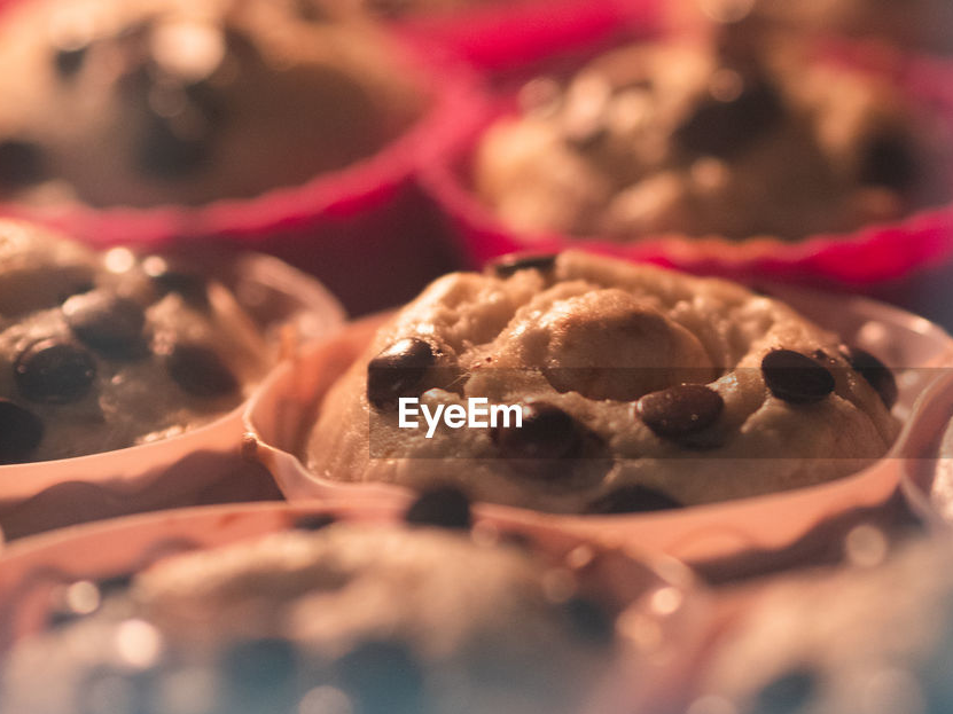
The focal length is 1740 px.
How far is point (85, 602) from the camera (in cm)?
15.0
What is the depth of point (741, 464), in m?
0.168
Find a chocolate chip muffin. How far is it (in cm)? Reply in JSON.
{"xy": [302, 674], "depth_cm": 13.8}
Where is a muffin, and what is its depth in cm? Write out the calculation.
Position in the image: (601, 392)
Endpoints: (328, 392), (892, 392)
Size in pixels = 892 - 328 = 564 px
Physical size ≈ 5.6 cm
Depth = focal length * physical size / size in pixels = 1740 * 5.6 / 564 = 17.3 cm
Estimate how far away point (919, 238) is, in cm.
22.6
